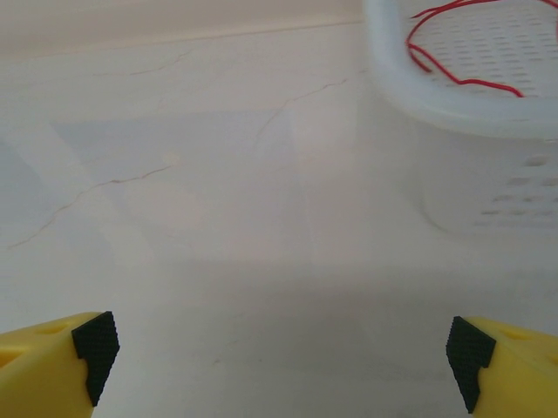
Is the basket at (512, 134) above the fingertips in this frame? yes
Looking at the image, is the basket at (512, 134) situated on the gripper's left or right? right
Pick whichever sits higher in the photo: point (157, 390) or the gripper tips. the gripper tips
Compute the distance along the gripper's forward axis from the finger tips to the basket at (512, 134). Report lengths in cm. 1.8 cm
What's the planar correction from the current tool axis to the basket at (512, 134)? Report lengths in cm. right: 5.9 cm / up: 5.0 cm
